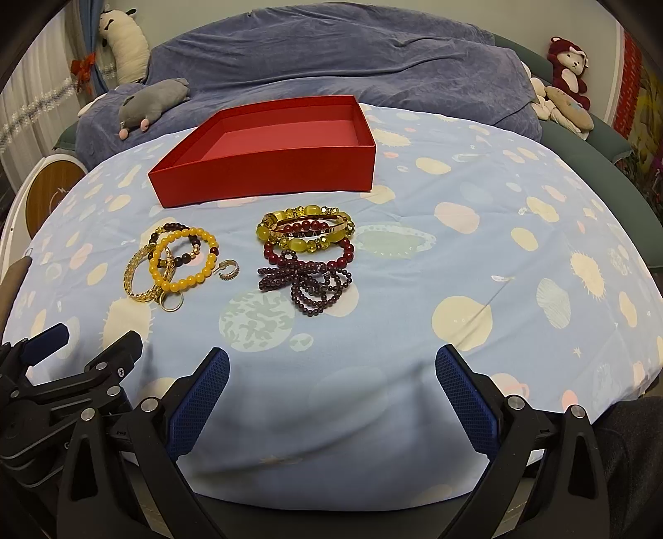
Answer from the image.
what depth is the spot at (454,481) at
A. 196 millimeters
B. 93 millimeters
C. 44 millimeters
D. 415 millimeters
B
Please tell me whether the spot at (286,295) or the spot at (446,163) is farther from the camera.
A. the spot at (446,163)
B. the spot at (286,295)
A
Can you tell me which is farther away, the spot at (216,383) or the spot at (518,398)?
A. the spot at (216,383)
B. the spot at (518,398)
A
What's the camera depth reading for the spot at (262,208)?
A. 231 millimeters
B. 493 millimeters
A
